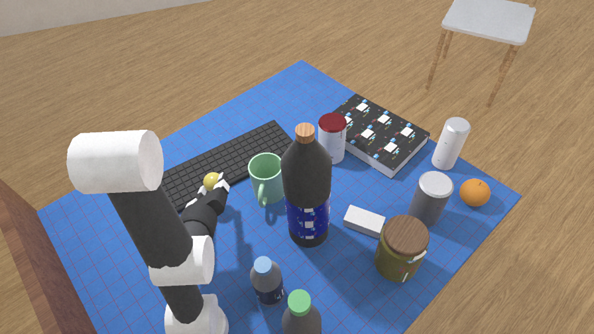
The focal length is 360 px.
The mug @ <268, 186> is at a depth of 784 millimetres.
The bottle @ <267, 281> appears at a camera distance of 611 millimetres.
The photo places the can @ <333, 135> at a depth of 816 millimetres.
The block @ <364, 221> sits 769 millimetres from the camera.
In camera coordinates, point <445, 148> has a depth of 821 millimetres.
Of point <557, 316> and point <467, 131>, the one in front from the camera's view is point <467, 131>.
